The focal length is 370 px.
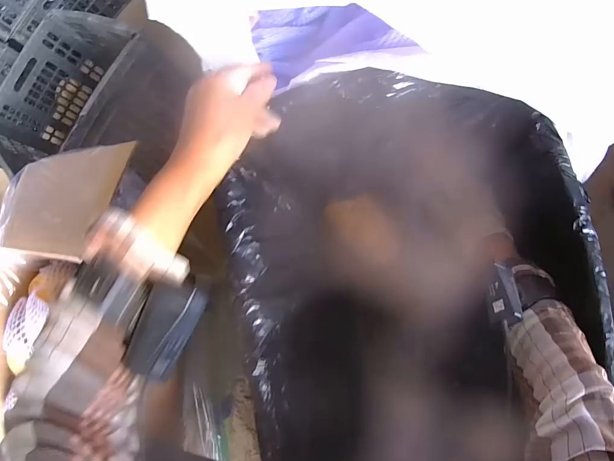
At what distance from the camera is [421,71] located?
344 millimetres

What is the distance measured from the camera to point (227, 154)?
275mm

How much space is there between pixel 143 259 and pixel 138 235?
16 millimetres

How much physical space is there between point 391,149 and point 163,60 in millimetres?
374

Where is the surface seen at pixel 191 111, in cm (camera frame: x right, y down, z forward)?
(-9.0, -9.4, 27.0)

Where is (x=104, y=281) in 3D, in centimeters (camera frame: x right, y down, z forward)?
(-13.2, 3.2, 21.3)

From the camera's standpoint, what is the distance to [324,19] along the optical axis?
44.8 centimetres

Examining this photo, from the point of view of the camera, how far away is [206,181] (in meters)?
0.267

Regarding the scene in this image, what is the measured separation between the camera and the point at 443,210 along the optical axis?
498mm

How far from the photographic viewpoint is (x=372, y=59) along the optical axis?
1.160 ft

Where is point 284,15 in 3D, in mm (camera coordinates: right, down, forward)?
(-32, -291, 442)

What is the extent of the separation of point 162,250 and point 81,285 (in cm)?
6.3

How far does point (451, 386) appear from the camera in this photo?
20.70 inches

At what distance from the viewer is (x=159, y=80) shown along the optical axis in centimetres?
51.3

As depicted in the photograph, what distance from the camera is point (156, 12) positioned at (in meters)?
0.317
